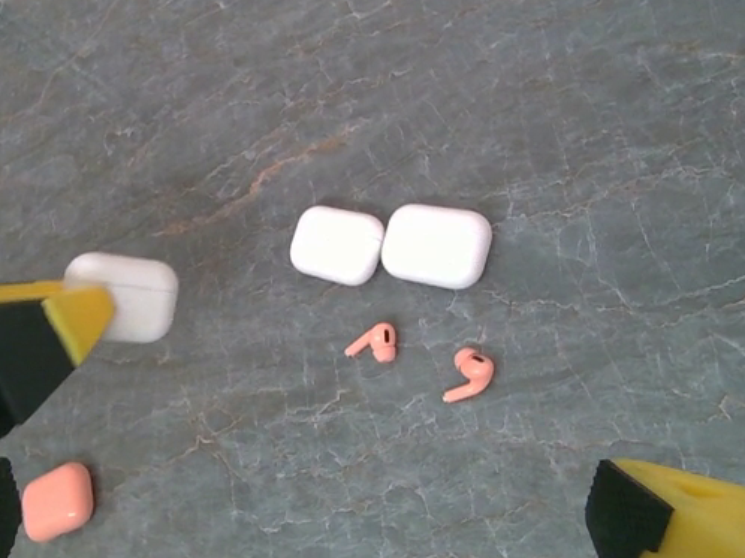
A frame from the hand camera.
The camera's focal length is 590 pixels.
Measured from the fingertips in the gripper frame, the pink case @ <59, 497> lies 6.6 inches to the left, 9.9 inches down and 8.9 inches forward.
